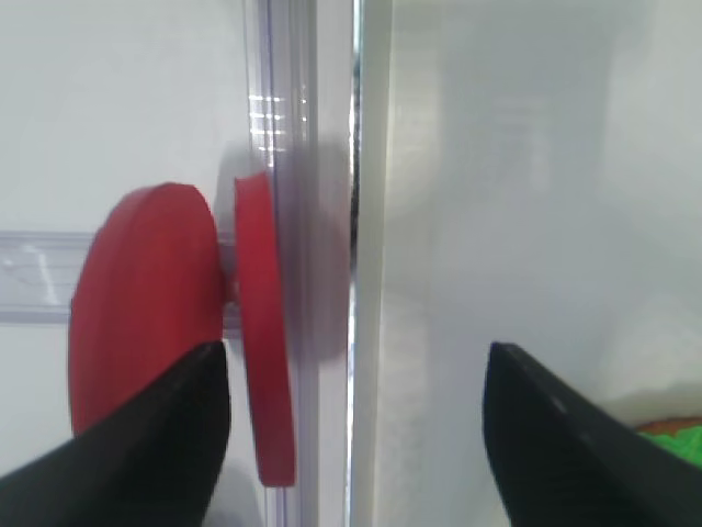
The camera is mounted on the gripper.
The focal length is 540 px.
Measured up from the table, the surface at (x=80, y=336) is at 81 millimetres.
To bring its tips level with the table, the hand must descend 68 millimetres.
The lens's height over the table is 176 millimetres.
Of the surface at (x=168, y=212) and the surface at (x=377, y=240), the surface at (x=168, y=212) is higher.
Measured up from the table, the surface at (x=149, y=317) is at 64 millimetres.
